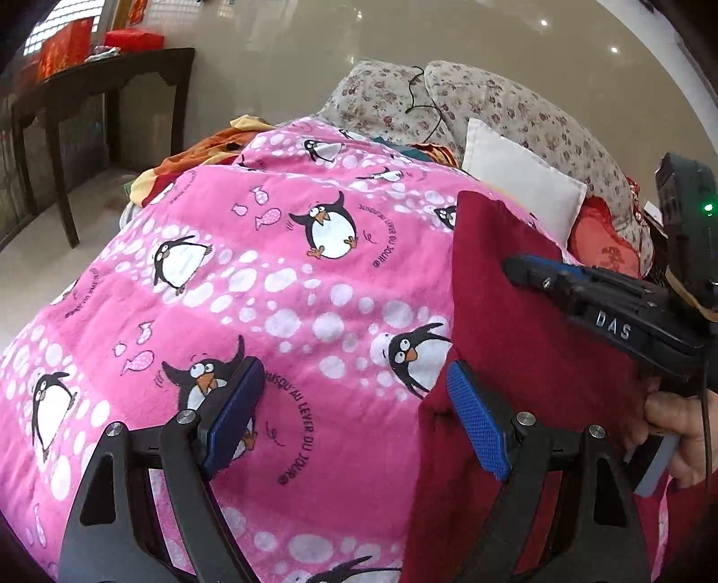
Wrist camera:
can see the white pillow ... yep
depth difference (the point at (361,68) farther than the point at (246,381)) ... 53 centimetres
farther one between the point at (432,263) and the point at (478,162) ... the point at (478,162)
